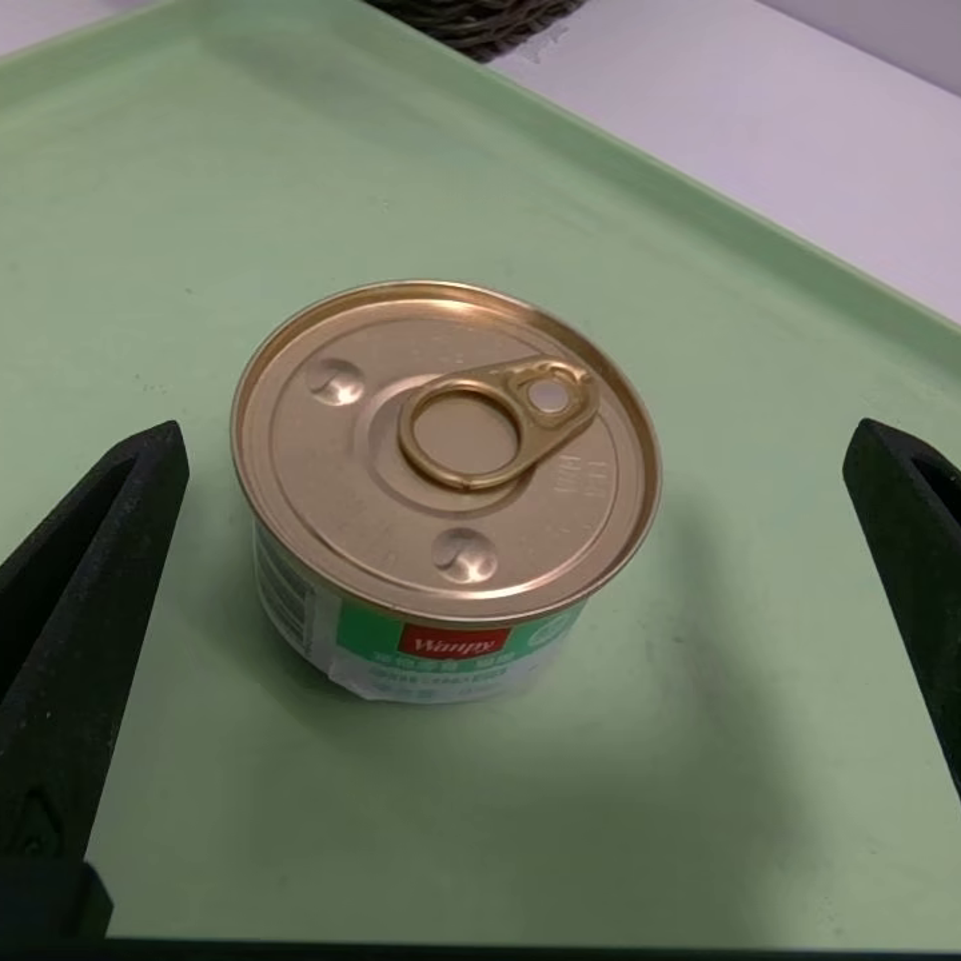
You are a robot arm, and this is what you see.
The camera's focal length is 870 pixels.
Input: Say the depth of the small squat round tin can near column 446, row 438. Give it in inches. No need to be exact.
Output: 5 inches
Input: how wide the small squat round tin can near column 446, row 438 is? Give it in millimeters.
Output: 62 millimeters
